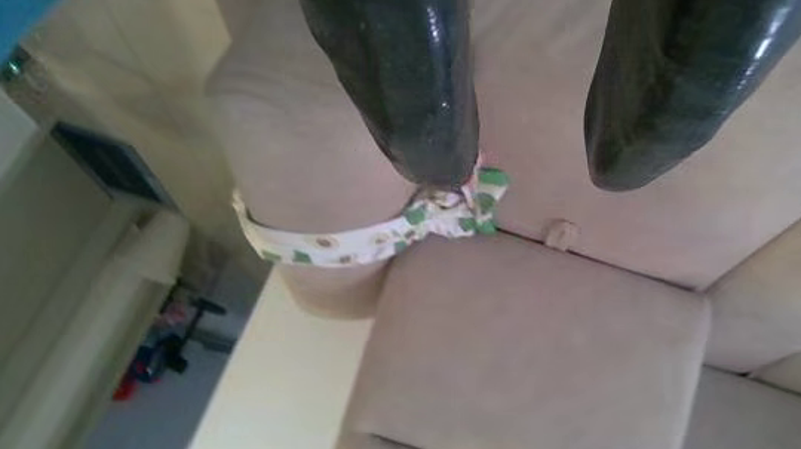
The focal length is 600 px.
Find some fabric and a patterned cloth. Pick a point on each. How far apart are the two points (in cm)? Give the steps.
Fabric: at (525, 362), depth ~ 102.5 cm
Patterned cloth: at (450, 214), depth ~ 99.0 cm
Offset in the image plane ~ 28.4 cm
Depth offset = 102.5 - 99.0 = 3.5 cm
Total distance = sqrt(offset in the image plane**2 + depth offset**2) = sqrt(28.4**2 + 3.5**2) = 28.6 cm
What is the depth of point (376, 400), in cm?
101.4
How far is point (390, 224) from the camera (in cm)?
92.4
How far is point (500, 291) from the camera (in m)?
1.042
